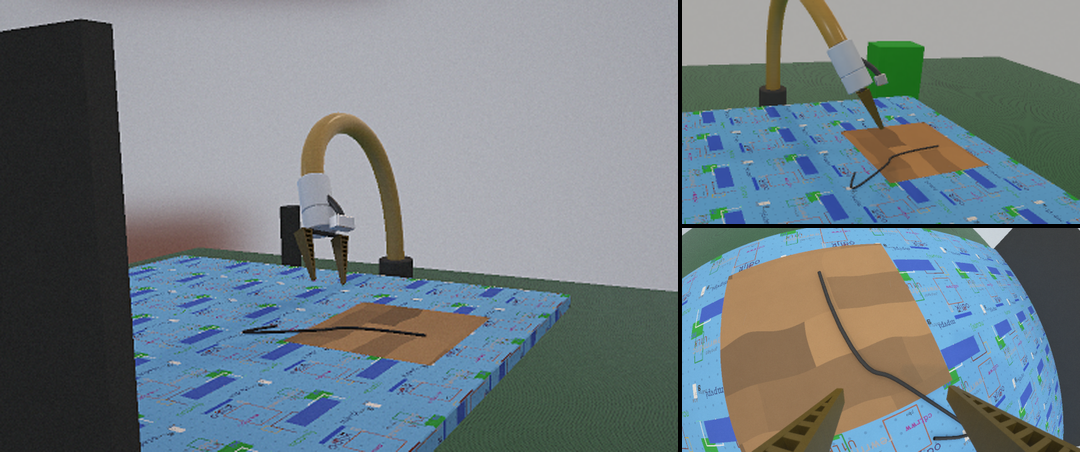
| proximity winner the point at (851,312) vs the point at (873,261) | the point at (851,312) |
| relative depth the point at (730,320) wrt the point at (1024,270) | -11 inches |
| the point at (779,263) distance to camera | 8 inches |
